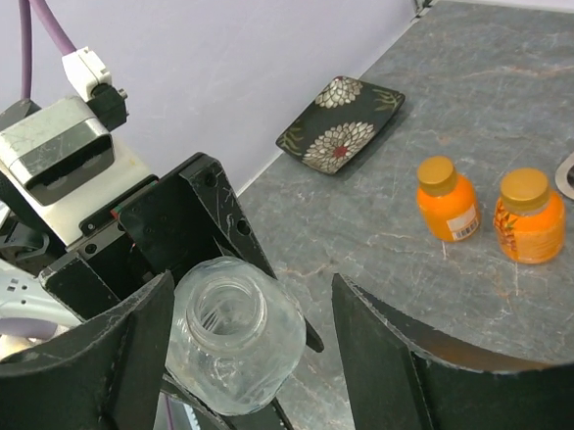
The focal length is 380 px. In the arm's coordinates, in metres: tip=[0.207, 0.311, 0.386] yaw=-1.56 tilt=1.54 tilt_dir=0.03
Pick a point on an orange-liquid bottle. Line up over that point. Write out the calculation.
Orange-liquid bottle: at (529, 217)
Where the gripper would land: (292, 313)
Error right in the picture: about 0.145 m
Error up in the picture: about 0.162 m
Picture right, in the arm's axes = (cos(yaw), sin(yaw)) = (cos(-1.56), sin(-1.56)) = (0.011, -1.000)
Picture up, in the arm's axes = (-sin(yaw), cos(yaw)) = (1.000, 0.011)
Move = error right * picture right + error up * picture up = 0.145 * (0.011, -1.000) + 0.162 * (1.000, 0.011) = (0.164, -0.143) m
Goal = tip + move = (0.207, 0.311) + (0.164, -0.143) = (0.371, 0.168) m
Distance to move = sqrt(0.164^2 + (-0.143)^2) = 0.218 m
Already lined up (within 0.02 m)? 0.218 >= 0.02, so no
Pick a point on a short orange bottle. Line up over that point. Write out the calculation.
Short orange bottle: at (447, 198)
Where the gripper would land: (292, 313)
Error right in the picture: about 0.084 m
Error up in the picture: about 0.218 m
Picture right, in the arm's axes = (cos(yaw), sin(yaw)) = (cos(-1.56), sin(-1.56)) = (0.011, -1.000)
Picture up, in the arm's axes = (-sin(yaw), cos(yaw)) = (1.000, 0.011)
Move = error right * picture right + error up * picture up = 0.084 * (0.011, -1.000) + 0.218 * (1.000, 0.011) = (0.219, -0.082) m
Goal = tip + move = (0.207, 0.311) + (0.219, -0.082) = (0.426, 0.229) m
Distance to move = sqrt(0.219^2 + (-0.082)^2) = 0.234 m
Already lined up (within 0.02 m)? 0.234 >= 0.02, so no
